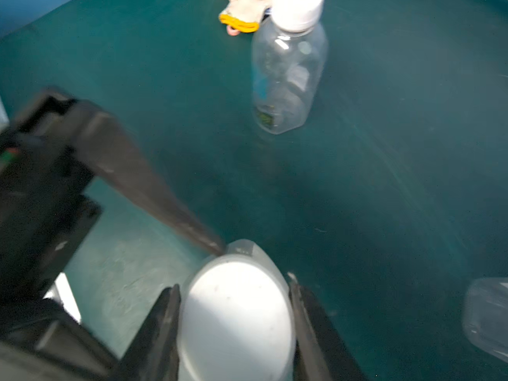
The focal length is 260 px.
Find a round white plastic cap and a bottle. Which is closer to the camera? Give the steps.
Round white plastic cap: pixel (237, 328), depth ≈ 8.3 cm
Bottle: pixel (288, 42), depth ≈ 22.1 cm
Depths: 8.3 < 22.1
Closer to the camera: round white plastic cap
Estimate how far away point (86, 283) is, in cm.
28.8
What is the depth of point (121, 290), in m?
0.283
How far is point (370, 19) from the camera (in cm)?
41.3
